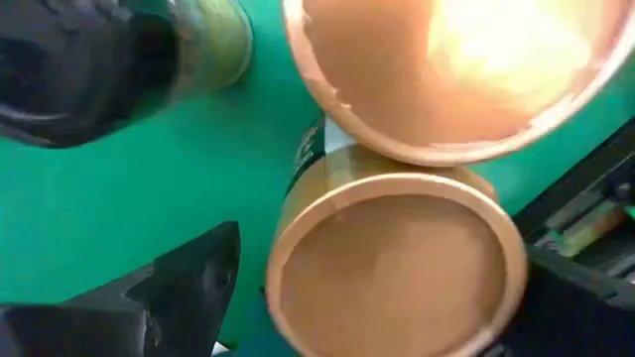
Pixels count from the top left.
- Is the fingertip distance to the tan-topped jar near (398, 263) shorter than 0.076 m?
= yep
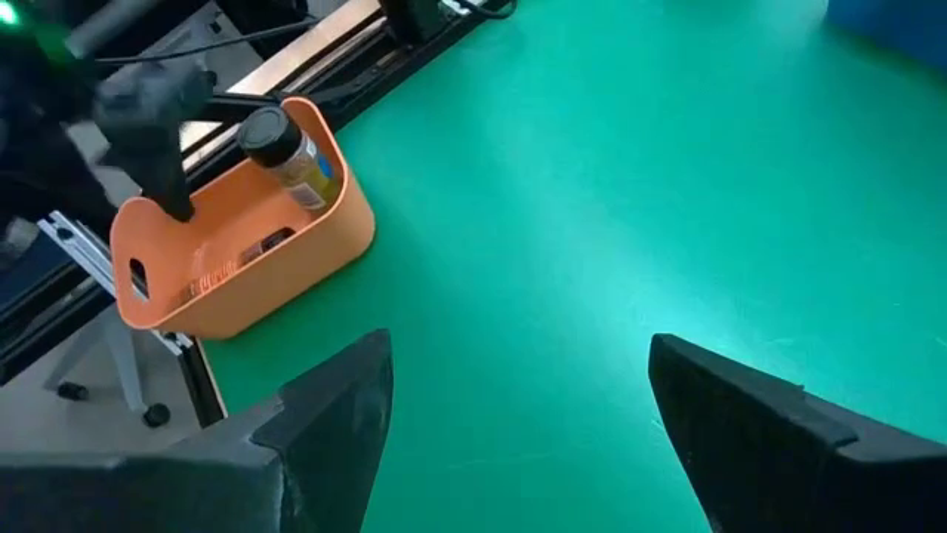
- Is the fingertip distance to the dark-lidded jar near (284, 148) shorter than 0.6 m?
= yep
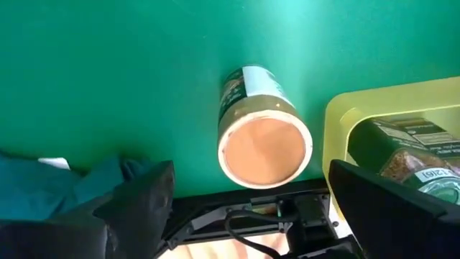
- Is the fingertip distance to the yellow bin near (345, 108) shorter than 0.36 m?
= yep
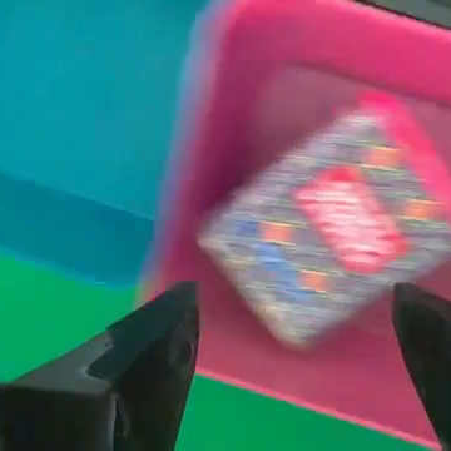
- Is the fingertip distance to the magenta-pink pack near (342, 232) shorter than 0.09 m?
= yep
